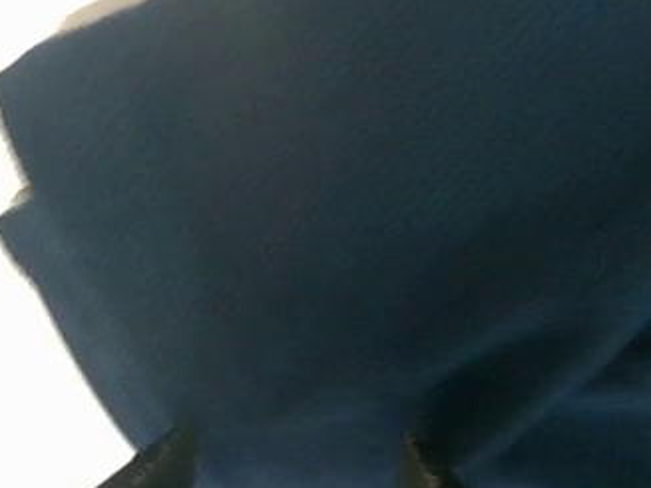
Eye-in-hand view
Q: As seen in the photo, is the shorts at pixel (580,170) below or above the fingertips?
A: In the photo, the shorts at pixel (580,170) is above the fingertips.
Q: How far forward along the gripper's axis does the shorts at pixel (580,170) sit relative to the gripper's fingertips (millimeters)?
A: 15 millimeters ahead.
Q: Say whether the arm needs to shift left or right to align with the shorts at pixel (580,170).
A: Right, no doubt.
